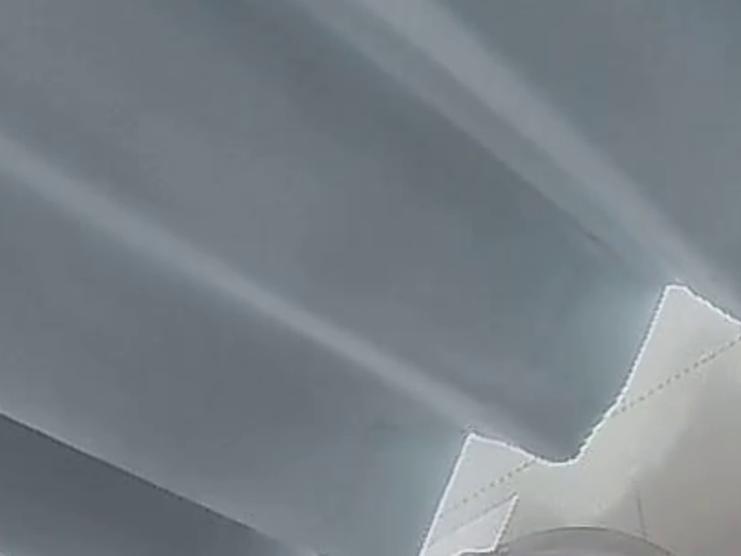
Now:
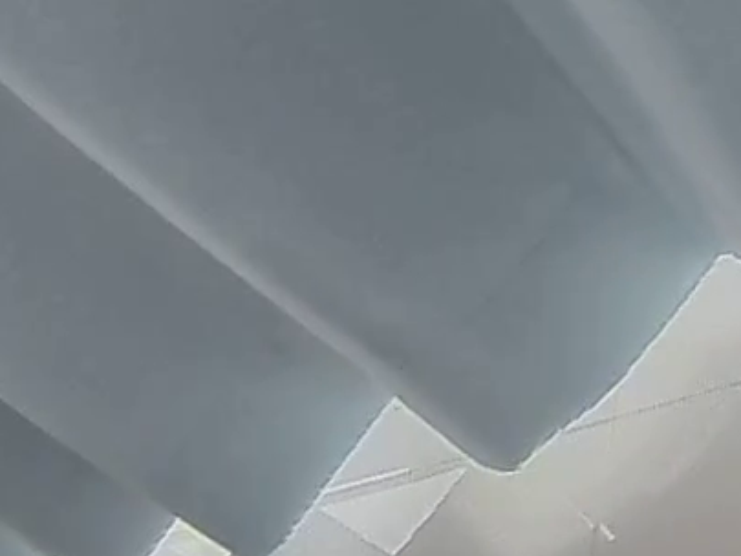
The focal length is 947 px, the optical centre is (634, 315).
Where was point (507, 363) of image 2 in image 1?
[561, 386]
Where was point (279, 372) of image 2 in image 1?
[387, 439]
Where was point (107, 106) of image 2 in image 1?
[296, 285]
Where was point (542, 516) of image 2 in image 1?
[596, 484]
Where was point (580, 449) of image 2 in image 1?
[613, 431]
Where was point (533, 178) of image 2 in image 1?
[547, 265]
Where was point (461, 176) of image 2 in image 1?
[506, 275]
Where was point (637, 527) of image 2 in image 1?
[662, 467]
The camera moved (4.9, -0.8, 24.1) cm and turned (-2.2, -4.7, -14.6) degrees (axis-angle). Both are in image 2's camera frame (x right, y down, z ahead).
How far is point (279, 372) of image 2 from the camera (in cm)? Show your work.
Same point in image 1: (387, 439)
Lens distortion: too large to triangulate
Depth by eye ≈ 50.2 cm
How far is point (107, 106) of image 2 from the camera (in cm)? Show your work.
Same point in image 1: (296, 285)
Lens distortion: too large to triangulate
Depth by eye ≈ 31.0 cm
